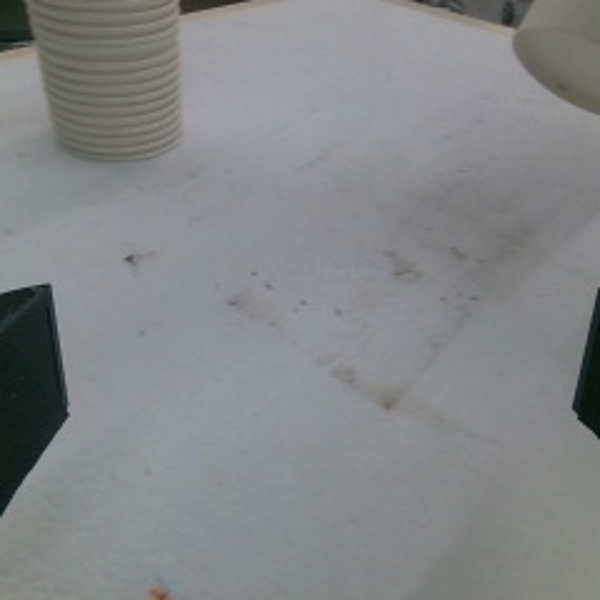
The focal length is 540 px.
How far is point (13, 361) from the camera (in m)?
0.077
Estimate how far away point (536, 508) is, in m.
0.154
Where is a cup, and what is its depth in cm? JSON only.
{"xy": [106, 41], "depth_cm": 24.6}
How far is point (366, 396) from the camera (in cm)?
18.2
